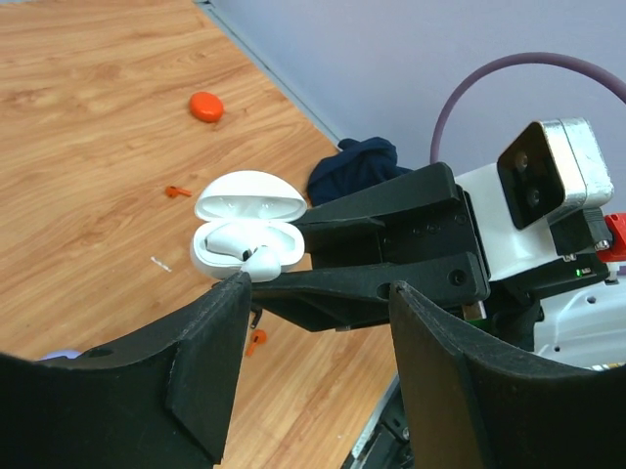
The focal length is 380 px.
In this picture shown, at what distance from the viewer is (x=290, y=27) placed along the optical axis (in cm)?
71.5

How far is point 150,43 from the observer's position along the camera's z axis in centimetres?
58.4

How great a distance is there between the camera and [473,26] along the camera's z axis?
550mm

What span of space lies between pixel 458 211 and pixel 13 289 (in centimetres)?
38.8

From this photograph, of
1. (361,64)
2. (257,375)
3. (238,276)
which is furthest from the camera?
(361,64)

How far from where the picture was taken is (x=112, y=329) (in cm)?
36.8

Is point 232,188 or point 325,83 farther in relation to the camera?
point 325,83

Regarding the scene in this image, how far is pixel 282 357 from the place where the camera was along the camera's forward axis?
436 mm

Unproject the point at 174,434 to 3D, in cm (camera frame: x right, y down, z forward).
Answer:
(-2.9, 4.0, 7.7)

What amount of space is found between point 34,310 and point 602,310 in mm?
476

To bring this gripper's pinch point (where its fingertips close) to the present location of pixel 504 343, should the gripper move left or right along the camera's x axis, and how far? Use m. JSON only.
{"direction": "right", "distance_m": 0.042}

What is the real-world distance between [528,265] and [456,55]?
1.650 ft

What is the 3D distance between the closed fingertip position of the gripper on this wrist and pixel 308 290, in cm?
3.0

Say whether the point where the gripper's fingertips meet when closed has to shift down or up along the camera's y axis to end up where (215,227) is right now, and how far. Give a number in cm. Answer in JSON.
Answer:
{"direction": "up", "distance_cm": 2.3}

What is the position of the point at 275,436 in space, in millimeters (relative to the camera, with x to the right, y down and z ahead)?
(-45, 204, 390)

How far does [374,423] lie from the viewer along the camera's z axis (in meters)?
0.449

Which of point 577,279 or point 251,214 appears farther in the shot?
point 577,279

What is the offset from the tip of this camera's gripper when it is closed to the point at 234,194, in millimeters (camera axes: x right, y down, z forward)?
(-33, -36, 3)

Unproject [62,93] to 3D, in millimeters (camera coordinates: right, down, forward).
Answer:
(-320, -180, 470)

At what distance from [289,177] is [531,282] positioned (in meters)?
0.403

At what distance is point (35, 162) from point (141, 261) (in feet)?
0.519

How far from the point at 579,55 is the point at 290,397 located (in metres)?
0.567

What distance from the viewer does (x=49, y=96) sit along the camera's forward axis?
459mm

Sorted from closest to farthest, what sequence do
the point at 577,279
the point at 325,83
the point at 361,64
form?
the point at 577,279 < the point at 361,64 < the point at 325,83

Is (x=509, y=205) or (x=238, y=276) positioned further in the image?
(x=509, y=205)

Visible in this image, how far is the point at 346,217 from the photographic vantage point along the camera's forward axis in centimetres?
19.2

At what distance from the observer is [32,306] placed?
1.136 ft
